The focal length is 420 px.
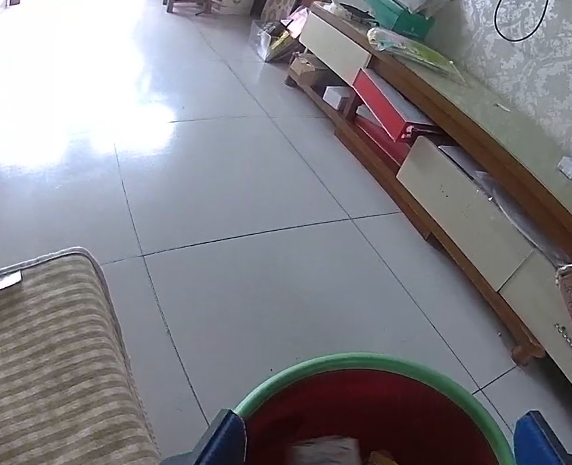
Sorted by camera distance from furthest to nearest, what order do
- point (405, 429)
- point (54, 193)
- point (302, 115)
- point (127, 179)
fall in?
1. point (302, 115)
2. point (127, 179)
3. point (54, 193)
4. point (405, 429)

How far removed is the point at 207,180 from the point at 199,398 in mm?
650

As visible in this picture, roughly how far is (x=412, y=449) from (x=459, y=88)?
1.137 meters

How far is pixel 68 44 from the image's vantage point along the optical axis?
181.6 cm

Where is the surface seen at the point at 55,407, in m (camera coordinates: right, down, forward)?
(-0.153, 0.098, 0.219)

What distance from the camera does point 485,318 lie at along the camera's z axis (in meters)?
1.030

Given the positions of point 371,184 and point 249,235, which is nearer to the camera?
point 249,235

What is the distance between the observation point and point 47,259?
300 mm

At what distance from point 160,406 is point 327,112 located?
1.230 meters

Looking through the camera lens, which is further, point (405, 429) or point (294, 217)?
point (294, 217)

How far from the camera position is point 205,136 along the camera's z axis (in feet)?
4.459

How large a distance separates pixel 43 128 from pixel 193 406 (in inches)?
43.13

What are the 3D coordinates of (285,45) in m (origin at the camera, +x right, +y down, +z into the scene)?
(-0.047, -0.955, 1.995)

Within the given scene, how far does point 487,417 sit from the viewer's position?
0.289 metres

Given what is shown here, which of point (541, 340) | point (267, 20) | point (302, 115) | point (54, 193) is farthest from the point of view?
point (267, 20)

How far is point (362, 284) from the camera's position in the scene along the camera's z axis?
101.7 cm

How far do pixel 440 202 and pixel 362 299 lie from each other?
379 mm

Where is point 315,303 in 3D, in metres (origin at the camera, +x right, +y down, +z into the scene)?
(0.065, 0.161, 0.935)

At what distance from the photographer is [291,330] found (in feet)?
2.837

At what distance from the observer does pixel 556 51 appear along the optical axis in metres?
1.098

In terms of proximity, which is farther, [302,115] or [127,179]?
[302,115]

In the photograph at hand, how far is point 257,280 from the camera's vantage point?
95.0cm

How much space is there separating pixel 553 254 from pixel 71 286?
0.976 m
